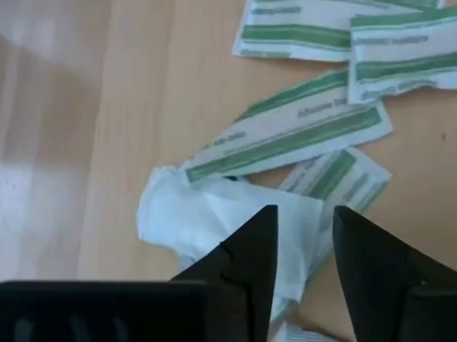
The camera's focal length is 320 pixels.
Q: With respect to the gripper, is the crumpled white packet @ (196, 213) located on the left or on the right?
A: left
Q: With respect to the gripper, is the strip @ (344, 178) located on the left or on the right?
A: right
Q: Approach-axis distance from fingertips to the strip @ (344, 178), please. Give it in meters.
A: 0.021
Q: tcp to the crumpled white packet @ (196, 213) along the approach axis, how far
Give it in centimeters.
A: 3.1
